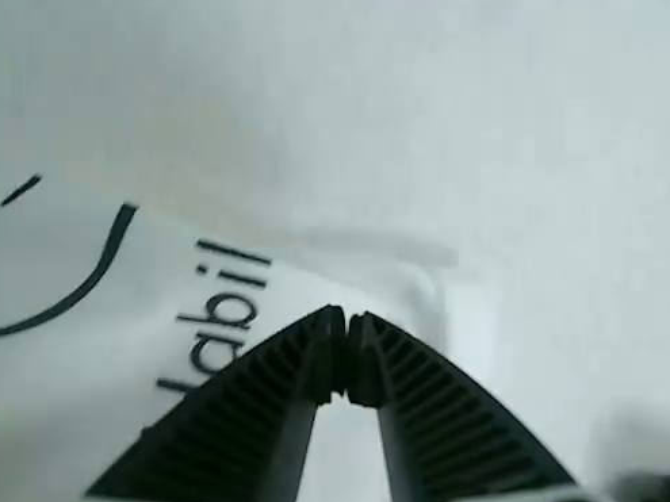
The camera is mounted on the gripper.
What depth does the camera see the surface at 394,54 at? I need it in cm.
18.1 cm

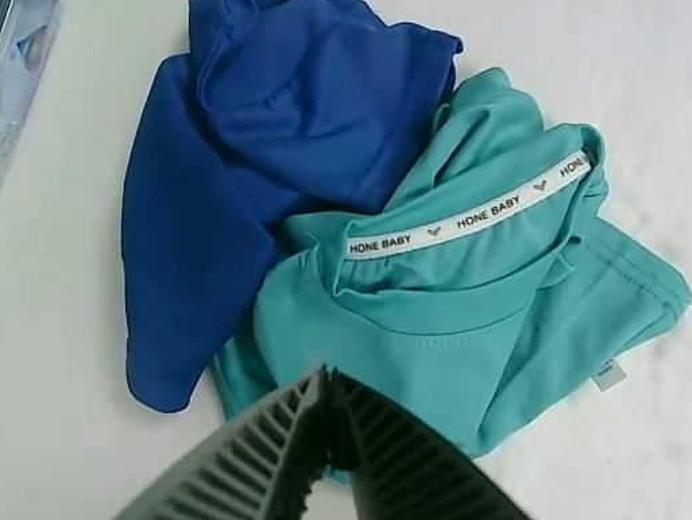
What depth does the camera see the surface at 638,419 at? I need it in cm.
27.4 cm

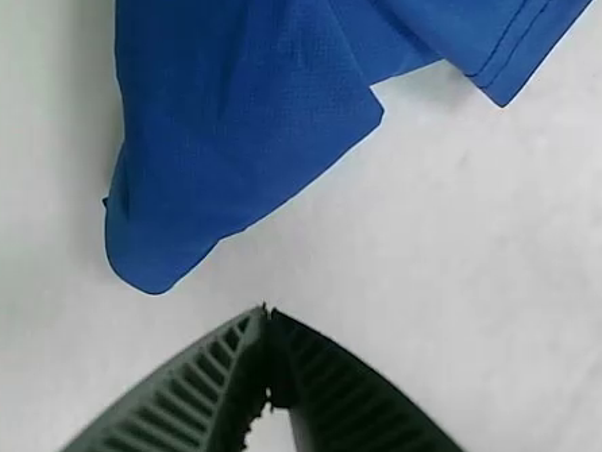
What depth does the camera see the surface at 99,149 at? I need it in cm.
24.6 cm

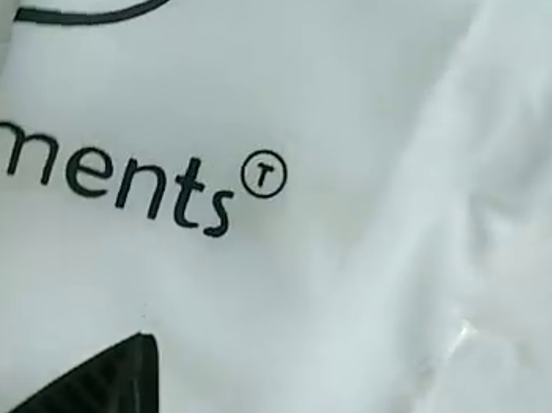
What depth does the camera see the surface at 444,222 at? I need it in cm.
20.7 cm

